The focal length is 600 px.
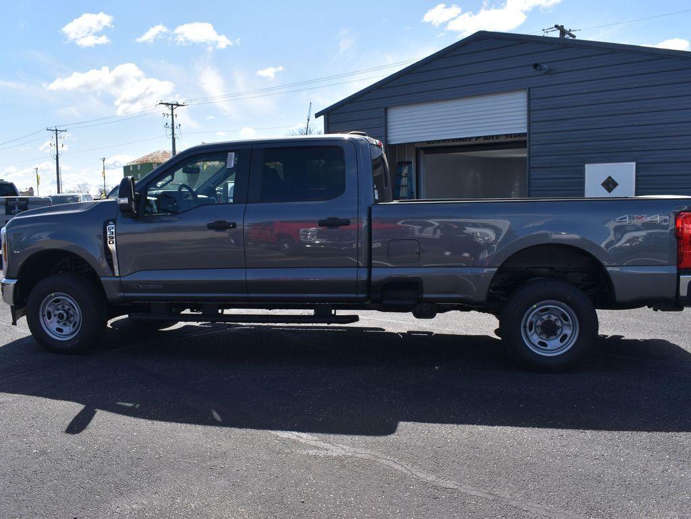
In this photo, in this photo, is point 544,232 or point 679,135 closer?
point 544,232

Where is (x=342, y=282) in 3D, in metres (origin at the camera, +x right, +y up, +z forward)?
(-0.03, -0.21, 5.51)

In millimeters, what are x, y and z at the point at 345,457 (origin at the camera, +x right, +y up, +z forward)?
(-2, -1213, 3674)

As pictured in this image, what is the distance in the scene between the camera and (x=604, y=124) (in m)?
13.3

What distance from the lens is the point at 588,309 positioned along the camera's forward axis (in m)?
5.12

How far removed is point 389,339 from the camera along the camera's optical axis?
666 cm

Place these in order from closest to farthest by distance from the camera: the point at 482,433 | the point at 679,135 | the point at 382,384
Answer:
1. the point at 482,433
2. the point at 382,384
3. the point at 679,135

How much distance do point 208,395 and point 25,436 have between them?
4.30ft

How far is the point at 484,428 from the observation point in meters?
4.09

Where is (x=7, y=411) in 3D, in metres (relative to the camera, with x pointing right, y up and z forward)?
(-2.56, -1.15, 4.53)

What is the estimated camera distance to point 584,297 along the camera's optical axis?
517 centimetres

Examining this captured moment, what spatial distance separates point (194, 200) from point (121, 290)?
1165 mm

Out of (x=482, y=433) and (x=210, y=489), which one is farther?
(x=482, y=433)

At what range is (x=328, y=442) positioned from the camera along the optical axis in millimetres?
3895

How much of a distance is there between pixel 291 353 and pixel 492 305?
2.09 meters

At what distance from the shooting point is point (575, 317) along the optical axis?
518 cm

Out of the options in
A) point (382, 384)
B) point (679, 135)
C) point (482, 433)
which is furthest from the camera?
point (679, 135)

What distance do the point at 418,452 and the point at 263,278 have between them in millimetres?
2469

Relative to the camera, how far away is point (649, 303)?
5.17 meters

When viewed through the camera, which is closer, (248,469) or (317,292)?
(248,469)

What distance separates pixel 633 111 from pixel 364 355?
10043mm

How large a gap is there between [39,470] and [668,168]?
12.9 meters

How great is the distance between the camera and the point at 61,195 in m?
25.5
